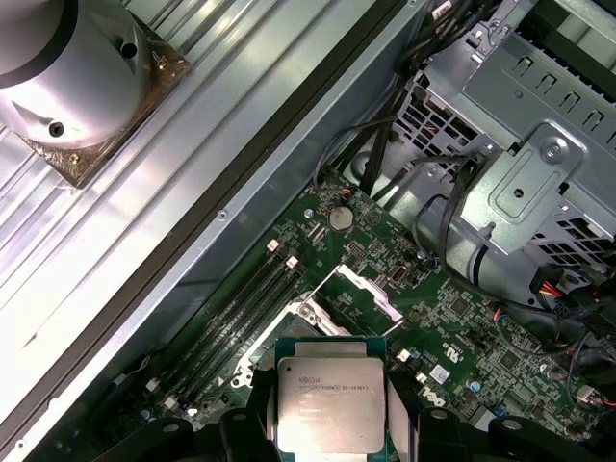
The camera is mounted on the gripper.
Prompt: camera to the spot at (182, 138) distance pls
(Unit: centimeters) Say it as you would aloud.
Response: thirty-six centimetres

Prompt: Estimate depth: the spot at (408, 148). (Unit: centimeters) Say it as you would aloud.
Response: thirty-four centimetres

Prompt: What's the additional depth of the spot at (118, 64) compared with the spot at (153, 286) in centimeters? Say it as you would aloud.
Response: fourteen centimetres

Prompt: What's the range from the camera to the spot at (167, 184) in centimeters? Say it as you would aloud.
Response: thirty-six centimetres

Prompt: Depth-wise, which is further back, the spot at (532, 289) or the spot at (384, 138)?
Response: the spot at (384, 138)

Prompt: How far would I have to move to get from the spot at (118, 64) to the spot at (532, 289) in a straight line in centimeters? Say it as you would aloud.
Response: thirty-eight centimetres

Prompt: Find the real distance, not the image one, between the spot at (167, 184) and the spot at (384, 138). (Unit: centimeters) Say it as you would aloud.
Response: twenty centimetres

